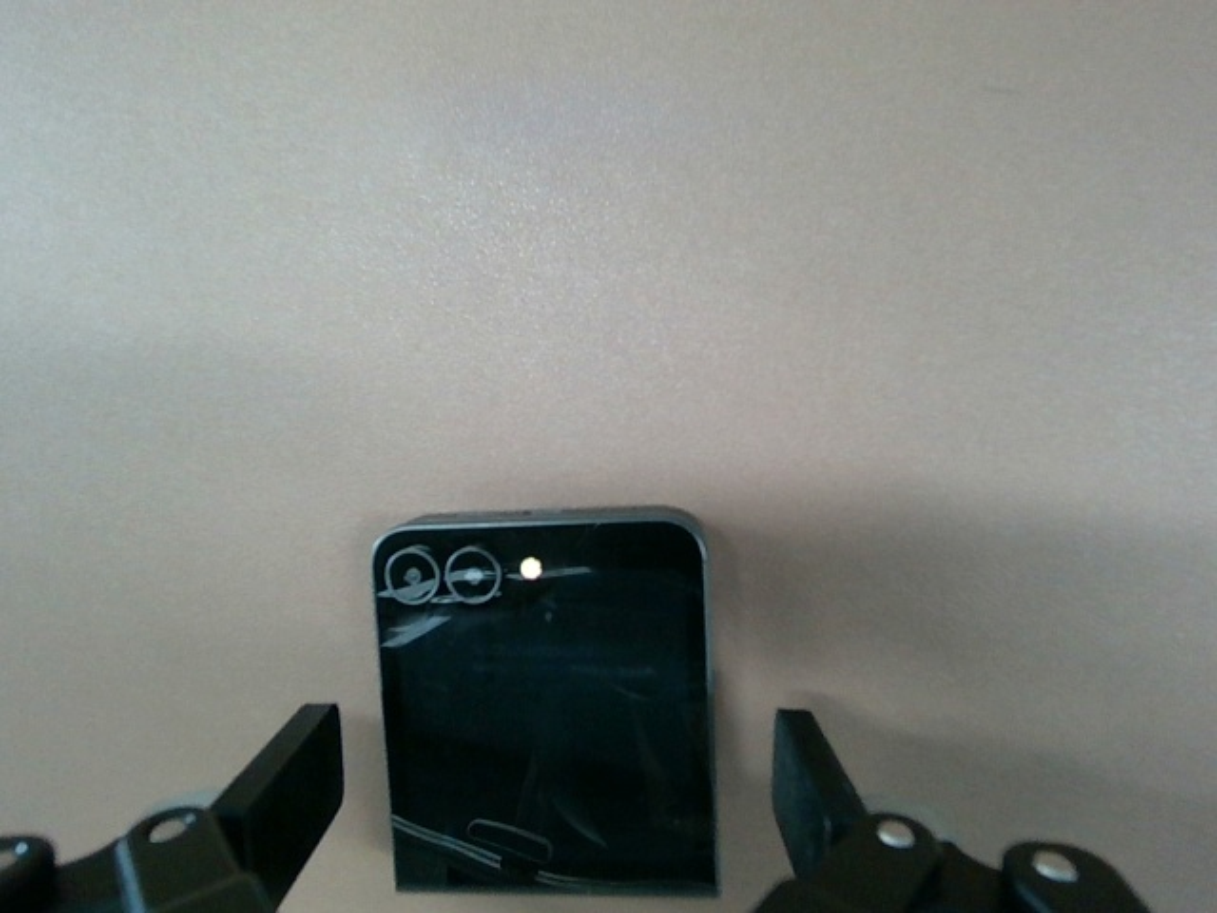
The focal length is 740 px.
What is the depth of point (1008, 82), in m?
0.151
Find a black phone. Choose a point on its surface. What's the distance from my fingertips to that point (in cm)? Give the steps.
Where the fingertips would meet: pixel (564, 727), depth ≈ 16.4 cm
Black phone: pixel (542, 632), depth ≈ 15.5 cm
Ahead = object depth − fingertip depth = 15.5 − 16.4 = -0.9 cm
Right of the fingertips ≈ -0.4 cm
Down from the fingertips ≈ -2.3 cm
Straight-line distance = √(ahead² + right² + down²) = √((-0.9)² + (-0.4)² + (-2.3)²) = 2.5 cm
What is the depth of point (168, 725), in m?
0.182
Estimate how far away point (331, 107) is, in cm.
16.5
